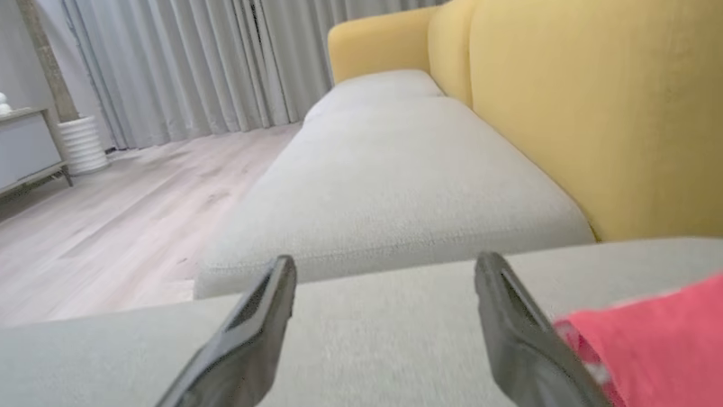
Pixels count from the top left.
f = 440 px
Under 16 centimeters from the camera, pixel 497,403?
Answer:
No.
Find the depth of the yellow backrest at 684,52.
Answer:
44.5 centimeters.
What's the z-distance of pixel 178,259 from the camera?
Answer:
146.5 centimeters.
